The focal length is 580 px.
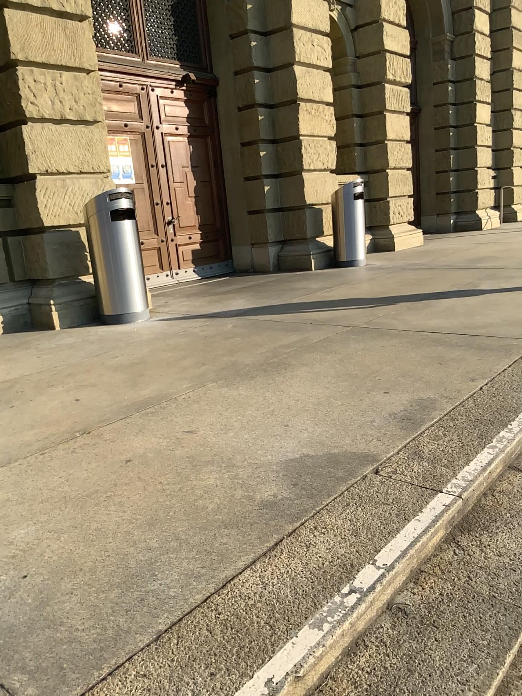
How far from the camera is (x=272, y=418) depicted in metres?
2.76

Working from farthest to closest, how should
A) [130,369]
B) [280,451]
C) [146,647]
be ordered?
1. [130,369]
2. [280,451]
3. [146,647]

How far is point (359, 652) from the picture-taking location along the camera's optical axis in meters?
1.48

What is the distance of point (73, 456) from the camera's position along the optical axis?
8.22 feet

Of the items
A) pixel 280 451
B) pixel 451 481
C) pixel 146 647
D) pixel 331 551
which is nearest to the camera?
pixel 146 647

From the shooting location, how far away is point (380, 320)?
14.7ft

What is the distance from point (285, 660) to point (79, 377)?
8.91 feet

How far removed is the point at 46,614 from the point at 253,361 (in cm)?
234

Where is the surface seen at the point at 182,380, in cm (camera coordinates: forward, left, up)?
(346, 47, -24)

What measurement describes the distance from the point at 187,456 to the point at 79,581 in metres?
0.84

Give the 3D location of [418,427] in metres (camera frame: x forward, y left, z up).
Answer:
(2.51, -0.69, -0.38)

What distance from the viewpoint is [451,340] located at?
3811mm

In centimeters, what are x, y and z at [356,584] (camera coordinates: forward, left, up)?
(156, -26, -66)

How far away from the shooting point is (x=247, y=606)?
4.84 ft

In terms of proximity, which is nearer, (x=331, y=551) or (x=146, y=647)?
(x=146, y=647)

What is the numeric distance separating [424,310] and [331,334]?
2.98 ft

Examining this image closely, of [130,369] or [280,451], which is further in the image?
[130,369]

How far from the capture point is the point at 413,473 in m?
2.10

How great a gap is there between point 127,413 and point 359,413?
1180 mm

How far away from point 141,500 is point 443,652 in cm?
110

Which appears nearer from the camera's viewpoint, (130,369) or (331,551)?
(331,551)

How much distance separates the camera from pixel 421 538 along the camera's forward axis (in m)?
1.75

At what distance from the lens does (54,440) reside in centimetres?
270
